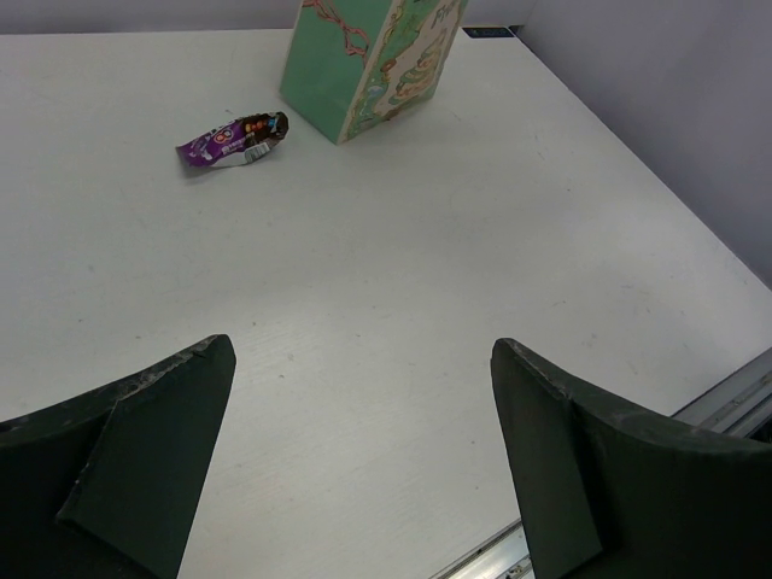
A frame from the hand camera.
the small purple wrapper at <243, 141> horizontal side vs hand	left
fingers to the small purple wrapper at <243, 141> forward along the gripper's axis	36.5 cm
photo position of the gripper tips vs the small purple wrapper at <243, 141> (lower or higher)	lower
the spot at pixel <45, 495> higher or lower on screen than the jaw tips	lower
